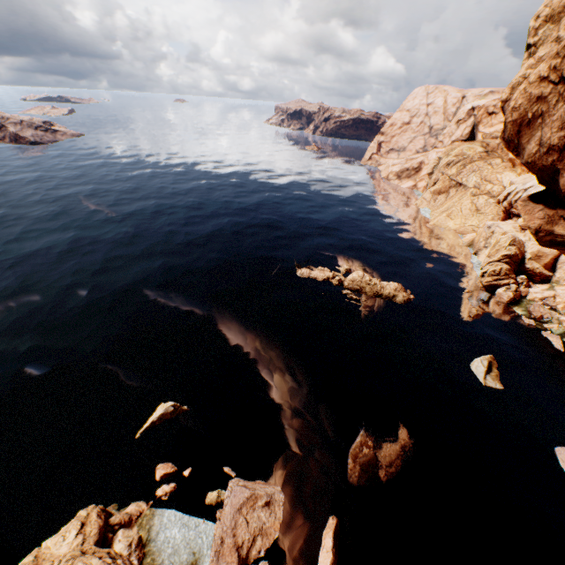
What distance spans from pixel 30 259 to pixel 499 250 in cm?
7243

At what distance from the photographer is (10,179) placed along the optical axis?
238 feet

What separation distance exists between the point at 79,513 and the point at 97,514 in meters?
1.32

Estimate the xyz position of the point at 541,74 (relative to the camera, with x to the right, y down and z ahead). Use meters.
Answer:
(13.91, -11.16, 15.16)

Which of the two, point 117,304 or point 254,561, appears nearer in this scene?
point 254,561

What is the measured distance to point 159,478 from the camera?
21203mm

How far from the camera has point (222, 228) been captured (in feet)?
188

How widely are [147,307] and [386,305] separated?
32404 mm

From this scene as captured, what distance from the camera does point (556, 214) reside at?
16922 mm

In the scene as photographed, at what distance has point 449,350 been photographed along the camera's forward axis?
34.0m

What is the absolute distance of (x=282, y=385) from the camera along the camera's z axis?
28.5 m

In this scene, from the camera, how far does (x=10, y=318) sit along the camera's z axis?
33594mm

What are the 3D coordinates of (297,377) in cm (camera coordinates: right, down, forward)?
(161, 989, 2944)

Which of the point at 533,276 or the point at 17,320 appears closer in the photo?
the point at 17,320

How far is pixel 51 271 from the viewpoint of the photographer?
41.7 m

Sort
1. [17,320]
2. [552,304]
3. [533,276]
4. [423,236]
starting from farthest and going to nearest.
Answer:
1. [423,236]
2. [533,276]
3. [552,304]
4. [17,320]

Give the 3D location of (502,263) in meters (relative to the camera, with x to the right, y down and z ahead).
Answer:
(33.09, -2.85, 42.44)

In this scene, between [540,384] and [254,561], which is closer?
[254,561]

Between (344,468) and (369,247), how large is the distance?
132 ft

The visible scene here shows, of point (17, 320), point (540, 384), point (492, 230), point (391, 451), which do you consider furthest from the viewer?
point (492, 230)

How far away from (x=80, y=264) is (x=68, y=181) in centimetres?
4660

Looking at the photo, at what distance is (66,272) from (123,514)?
3546 centimetres

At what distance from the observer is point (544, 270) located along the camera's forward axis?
42344 mm
